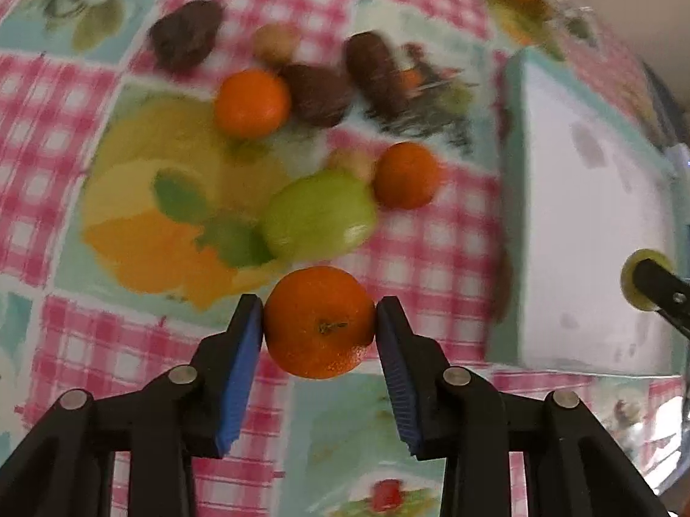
**How wide does the hand have to open to take the green fruit located at <324, 215> (cm)? Roughly is fine. Digits only.**
5

**Please tell me the depth of the dark wrinkled fruit located at <181, 37> as seen from the camera. (in cm) Roughly is fine. Digits only.**
17

